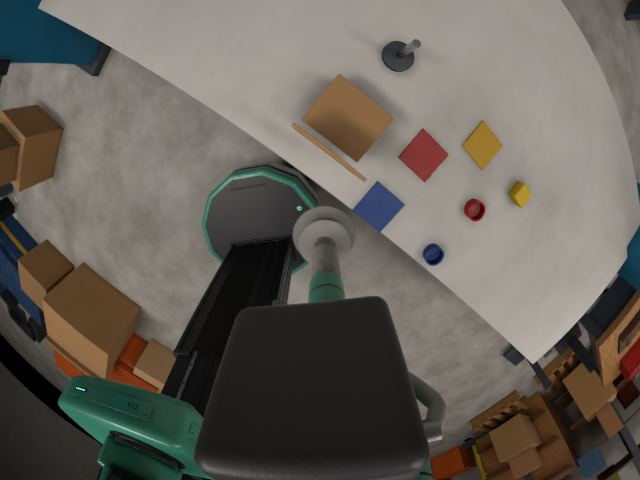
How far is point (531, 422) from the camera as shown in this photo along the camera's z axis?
2.295 meters

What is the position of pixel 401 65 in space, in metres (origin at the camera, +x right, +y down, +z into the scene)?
(0.169, -0.362, 0.455)

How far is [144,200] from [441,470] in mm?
5481

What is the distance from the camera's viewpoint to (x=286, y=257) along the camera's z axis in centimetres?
103.3

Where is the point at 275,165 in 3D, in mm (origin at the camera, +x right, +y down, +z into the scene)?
(-205, -344, 1190)

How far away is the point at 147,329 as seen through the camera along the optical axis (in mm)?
1810

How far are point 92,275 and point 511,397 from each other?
182.73 inches

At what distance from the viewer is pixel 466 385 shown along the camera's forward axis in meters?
2.210

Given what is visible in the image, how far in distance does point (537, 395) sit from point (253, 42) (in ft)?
15.629

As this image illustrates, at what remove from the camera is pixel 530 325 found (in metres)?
0.822

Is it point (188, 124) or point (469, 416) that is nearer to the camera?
point (188, 124)

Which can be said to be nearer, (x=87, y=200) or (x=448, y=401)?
(x=87, y=200)

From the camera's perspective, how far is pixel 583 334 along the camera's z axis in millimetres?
2082

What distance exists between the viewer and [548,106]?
0.475 meters

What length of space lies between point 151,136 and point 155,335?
61.94 inches

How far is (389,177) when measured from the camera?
57.8cm

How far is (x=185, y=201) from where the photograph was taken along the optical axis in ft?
4.448

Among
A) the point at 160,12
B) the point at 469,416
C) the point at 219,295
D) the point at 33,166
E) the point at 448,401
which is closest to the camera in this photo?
the point at 160,12

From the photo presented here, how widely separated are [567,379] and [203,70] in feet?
13.879

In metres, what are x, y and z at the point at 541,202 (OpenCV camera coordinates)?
(0.657, -0.111, 0.597)

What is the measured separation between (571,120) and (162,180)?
1820 millimetres

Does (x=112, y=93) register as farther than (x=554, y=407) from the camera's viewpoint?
No

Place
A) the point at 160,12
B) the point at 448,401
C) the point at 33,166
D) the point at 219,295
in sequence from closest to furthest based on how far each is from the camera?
the point at 160,12
the point at 219,295
the point at 33,166
the point at 448,401
